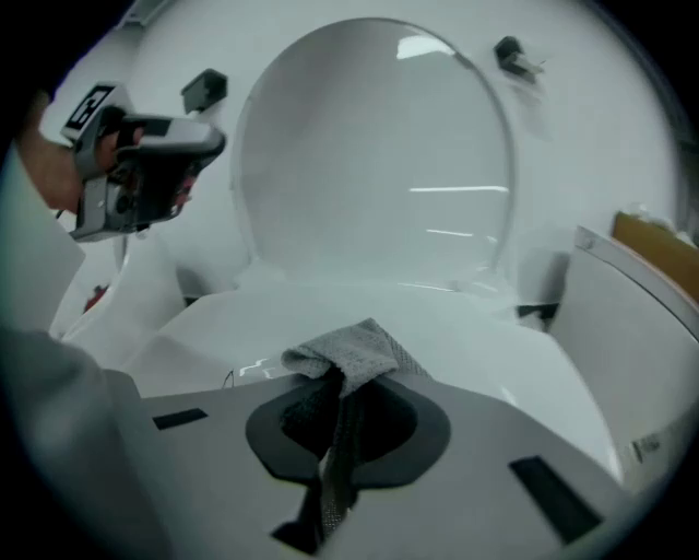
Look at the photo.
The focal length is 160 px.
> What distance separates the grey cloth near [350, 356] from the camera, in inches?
3.8 in
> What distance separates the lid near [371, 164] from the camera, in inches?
6.5 in
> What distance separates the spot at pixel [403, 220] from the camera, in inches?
6.7 in
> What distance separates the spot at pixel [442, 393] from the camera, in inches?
2.5 in
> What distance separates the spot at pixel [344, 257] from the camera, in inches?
7.7 in
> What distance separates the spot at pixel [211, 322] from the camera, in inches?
5.1 in
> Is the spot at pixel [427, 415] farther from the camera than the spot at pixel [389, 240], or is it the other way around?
the spot at pixel [389, 240]
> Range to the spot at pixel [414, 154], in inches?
6.0 in
